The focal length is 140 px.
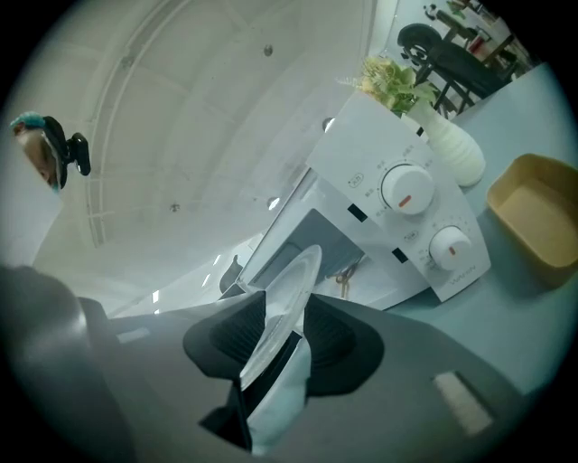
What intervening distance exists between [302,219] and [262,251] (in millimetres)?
105

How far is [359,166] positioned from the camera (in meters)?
0.10

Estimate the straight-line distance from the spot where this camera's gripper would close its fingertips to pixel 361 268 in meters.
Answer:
0.23

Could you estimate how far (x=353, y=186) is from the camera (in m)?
0.11

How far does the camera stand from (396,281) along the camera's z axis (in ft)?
0.50

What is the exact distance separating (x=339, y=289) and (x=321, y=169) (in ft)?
0.92

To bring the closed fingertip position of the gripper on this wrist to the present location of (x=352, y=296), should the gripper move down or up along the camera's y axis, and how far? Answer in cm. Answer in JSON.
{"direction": "down", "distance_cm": 7.5}

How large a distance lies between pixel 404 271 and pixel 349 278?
15.9 centimetres

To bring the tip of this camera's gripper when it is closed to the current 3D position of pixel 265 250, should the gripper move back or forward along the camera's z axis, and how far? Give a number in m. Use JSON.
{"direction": "forward", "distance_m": 0.128}

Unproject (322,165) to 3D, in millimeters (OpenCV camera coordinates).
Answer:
(31, -54, 110)

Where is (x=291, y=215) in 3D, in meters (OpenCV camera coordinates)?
(0.006, -0.017, 0.182)

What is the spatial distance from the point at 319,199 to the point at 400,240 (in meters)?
0.10

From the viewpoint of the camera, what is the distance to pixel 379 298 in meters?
0.18

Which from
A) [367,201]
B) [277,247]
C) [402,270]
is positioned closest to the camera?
[367,201]

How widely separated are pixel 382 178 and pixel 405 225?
0.154 ft

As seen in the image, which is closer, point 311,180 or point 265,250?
point 311,180

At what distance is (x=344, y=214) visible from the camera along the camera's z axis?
0.15 metres

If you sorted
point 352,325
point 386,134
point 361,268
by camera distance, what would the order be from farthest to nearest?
point 361,268
point 386,134
point 352,325

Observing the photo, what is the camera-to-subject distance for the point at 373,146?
0.09 m

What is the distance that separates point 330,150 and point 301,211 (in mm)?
85

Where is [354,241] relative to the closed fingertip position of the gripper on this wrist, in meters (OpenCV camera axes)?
(0.090, -0.036, 0.052)

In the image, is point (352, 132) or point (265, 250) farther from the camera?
point (265, 250)

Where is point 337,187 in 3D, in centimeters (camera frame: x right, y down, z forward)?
(4.4, -3.6, 11.3)

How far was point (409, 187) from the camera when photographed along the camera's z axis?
2.97 inches

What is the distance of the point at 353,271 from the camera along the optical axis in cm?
29.1

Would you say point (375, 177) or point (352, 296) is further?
point (352, 296)

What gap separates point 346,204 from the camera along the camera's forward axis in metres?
0.14
